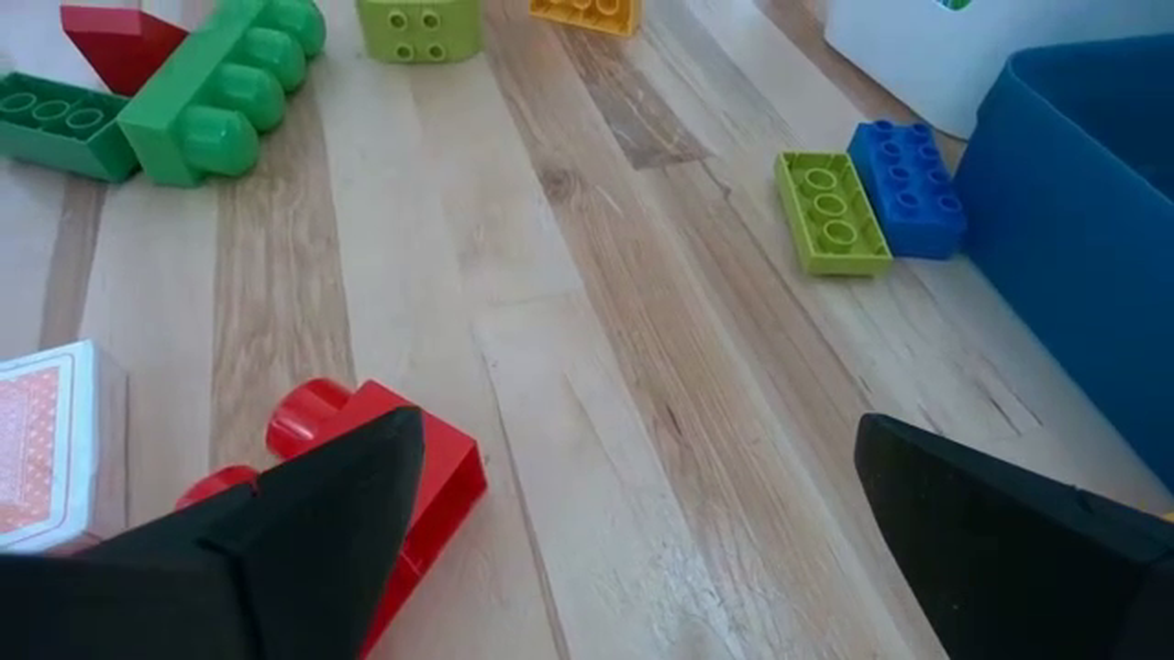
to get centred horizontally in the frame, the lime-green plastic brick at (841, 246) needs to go left.
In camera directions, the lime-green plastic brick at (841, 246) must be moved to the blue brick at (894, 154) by 32 mm to the right, 42 mm up and 20 mm forward.
